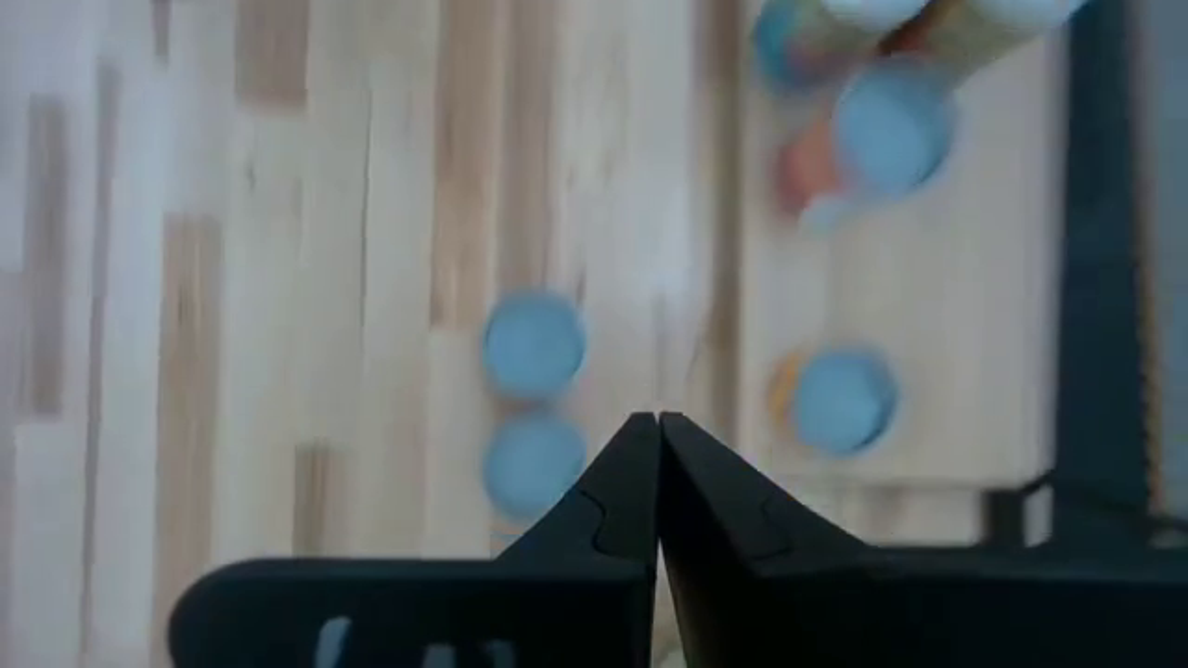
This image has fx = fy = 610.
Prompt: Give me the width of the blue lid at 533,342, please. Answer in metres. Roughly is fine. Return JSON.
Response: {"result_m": 0.06}

